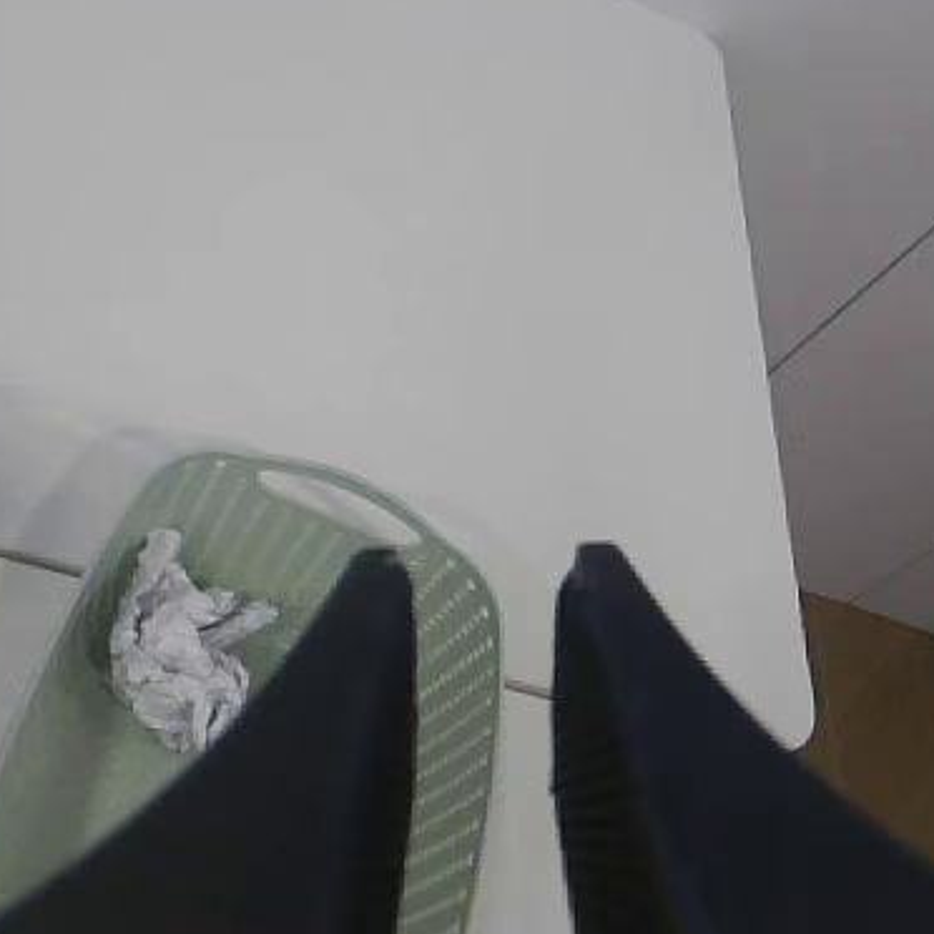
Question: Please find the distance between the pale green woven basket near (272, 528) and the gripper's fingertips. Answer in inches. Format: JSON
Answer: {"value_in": 14.9}

